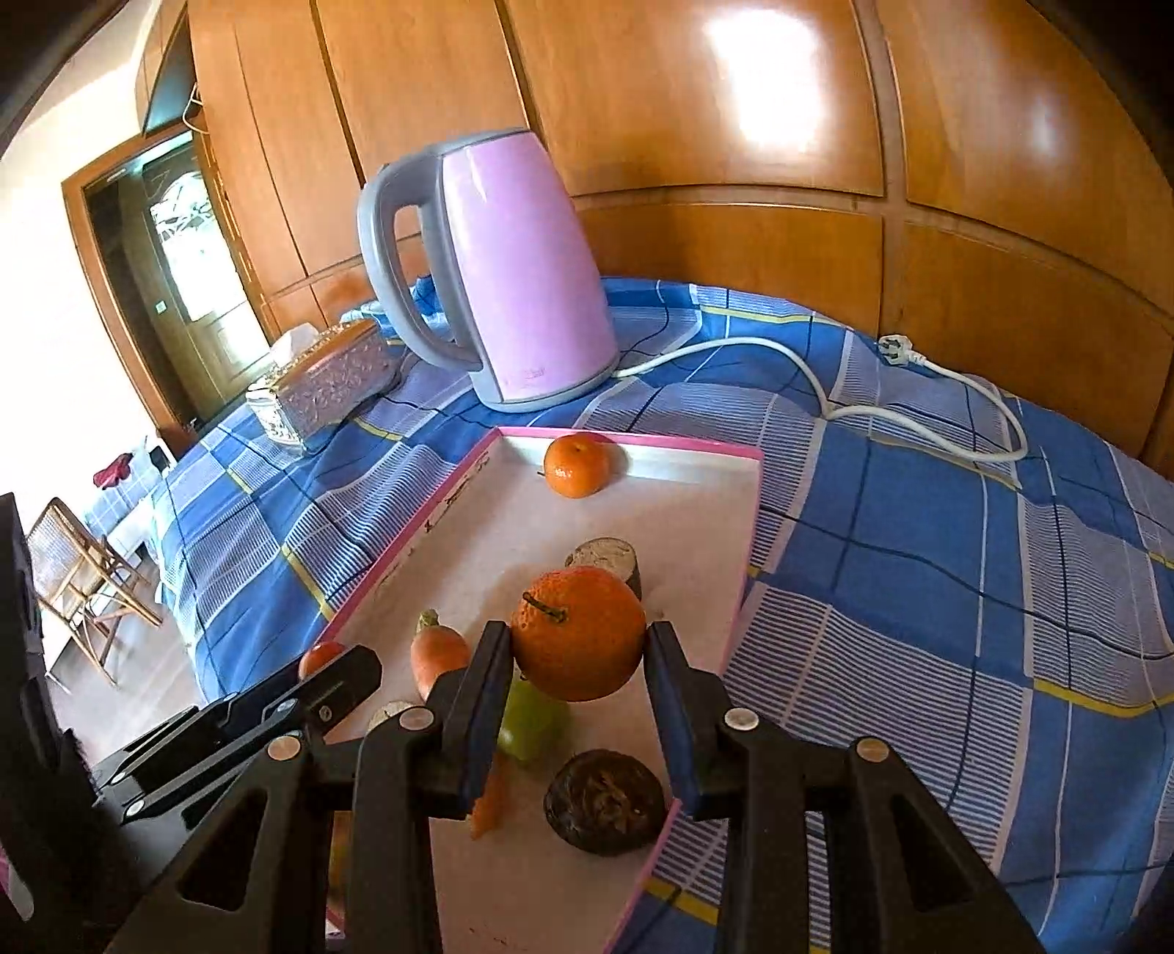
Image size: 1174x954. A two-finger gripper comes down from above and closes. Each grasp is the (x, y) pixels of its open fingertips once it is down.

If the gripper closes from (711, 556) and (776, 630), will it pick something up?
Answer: Yes

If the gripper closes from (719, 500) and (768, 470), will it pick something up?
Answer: Yes

